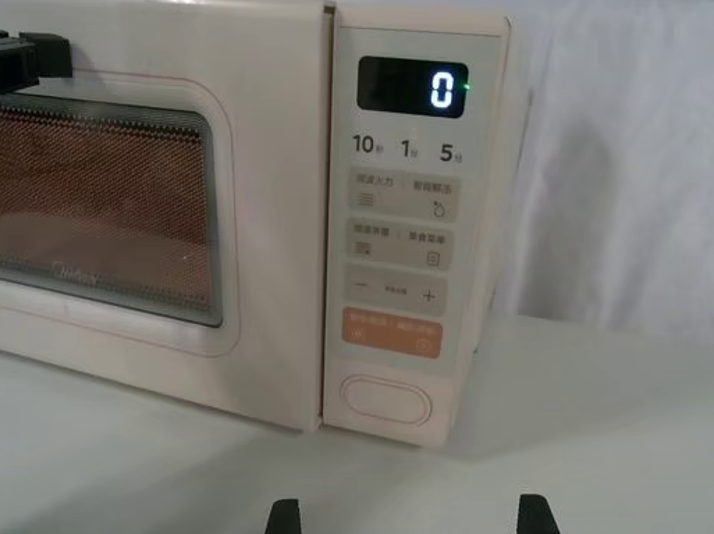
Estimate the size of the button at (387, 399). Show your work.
Real size ≈ 5.8 cm
Opposite edges: (339, 390), (431, 408)
Size in pixels = sqrt((431 - 339)^2 + (408 - 390)^2) = 94 px
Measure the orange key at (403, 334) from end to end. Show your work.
Real size ≈ 5.8 cm
Opposite edges: (342, 324), (441, 341)
Size in pixels = sqrt((441 - 342)^2 + (341 - 324)^2) = 100 px
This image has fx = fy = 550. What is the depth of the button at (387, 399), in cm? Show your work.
Distance = focal length * real size / size in pixels = 550 * 5.8 / 94 = 33.9 cm
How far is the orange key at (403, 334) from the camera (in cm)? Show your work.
Distance = focal length * real size / size in pixels = 550 * 5.8 / 100 = 31.9 cm
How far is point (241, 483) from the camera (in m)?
0.324
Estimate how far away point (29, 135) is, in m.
0.328
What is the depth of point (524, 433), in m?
0.388
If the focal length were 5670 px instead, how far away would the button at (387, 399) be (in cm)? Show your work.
Distance = focal length * real size / size in pixels = 5670 * 5.8 / 94 = 349.9 cm
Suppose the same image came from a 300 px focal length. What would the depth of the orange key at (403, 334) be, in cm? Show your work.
Distance = focal length * real size / size in pixels = 300 * 5.8 / 100 = 17.4 cm
